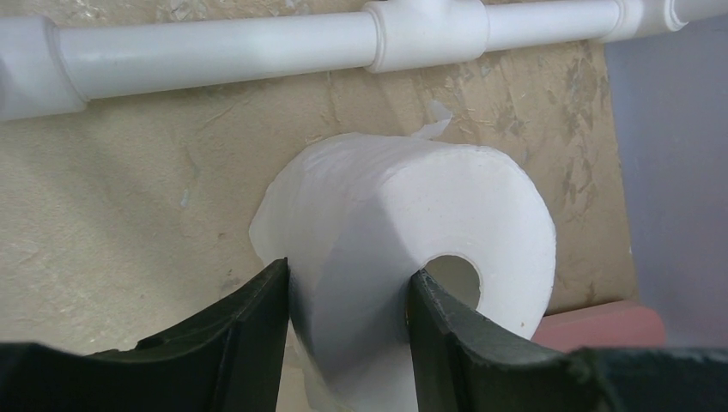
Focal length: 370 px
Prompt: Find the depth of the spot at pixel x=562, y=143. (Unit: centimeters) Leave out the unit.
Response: 30.0

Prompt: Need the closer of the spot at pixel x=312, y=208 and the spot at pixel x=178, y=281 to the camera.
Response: spot at pixel x=312, y=208

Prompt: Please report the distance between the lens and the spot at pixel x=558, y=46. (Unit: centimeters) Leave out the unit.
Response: 27.5

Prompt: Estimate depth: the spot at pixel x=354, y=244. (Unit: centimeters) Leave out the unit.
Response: 11.6

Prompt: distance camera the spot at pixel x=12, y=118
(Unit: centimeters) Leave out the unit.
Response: 13.2

